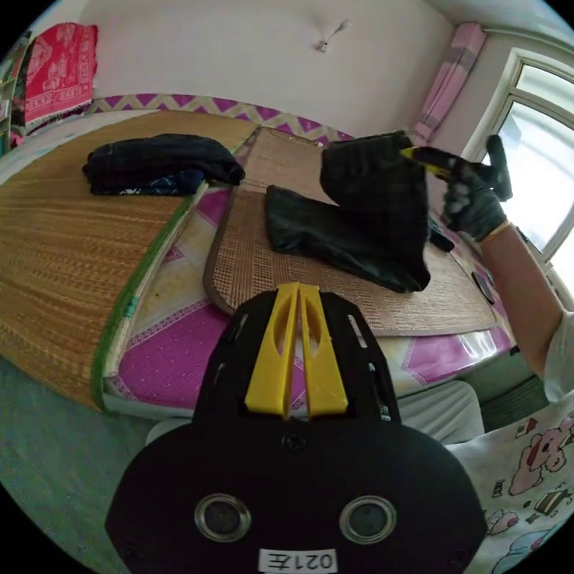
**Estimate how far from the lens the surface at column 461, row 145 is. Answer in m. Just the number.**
1.110

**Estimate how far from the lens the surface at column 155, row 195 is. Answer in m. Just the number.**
0.383

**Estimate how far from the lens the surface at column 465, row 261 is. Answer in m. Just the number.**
0.804

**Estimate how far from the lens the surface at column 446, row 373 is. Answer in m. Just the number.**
0.329

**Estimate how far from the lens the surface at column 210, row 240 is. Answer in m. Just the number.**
0.383

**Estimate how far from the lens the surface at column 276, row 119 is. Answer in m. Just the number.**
1.555

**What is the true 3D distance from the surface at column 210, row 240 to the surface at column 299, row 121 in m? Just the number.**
1.909

